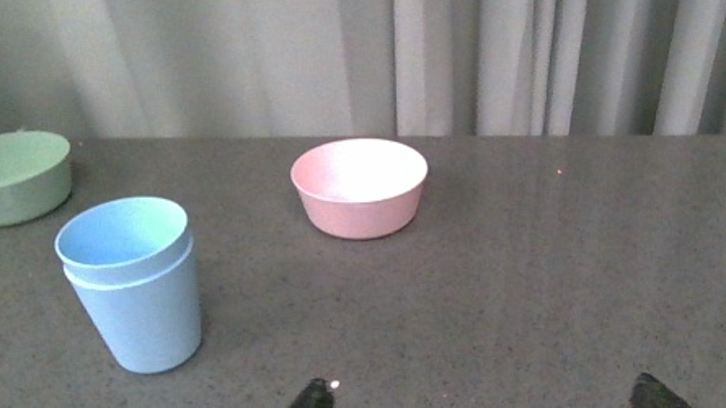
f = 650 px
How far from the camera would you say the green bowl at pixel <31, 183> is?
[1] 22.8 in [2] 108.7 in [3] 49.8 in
1
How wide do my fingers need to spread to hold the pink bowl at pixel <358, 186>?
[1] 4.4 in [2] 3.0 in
1
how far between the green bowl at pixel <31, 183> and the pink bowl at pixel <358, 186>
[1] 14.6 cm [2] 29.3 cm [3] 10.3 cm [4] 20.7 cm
2
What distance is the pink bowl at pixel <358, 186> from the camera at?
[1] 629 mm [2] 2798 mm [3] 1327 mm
1
